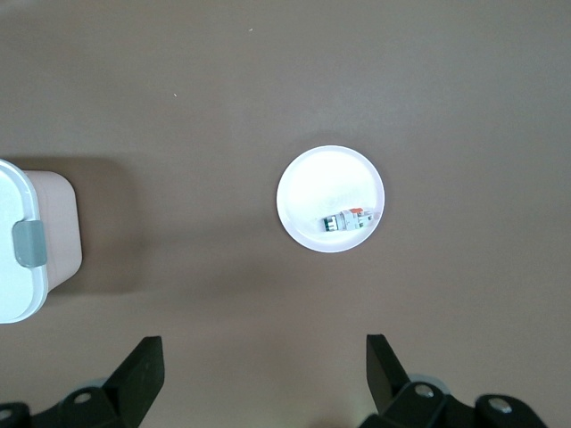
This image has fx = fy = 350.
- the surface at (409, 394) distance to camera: 10 cm.
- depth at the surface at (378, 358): 13 cm.
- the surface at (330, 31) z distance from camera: 57 cm.
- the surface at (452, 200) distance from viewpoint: 61 cm.
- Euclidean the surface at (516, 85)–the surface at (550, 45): 8 cm.
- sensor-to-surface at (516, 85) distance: 57 cm.
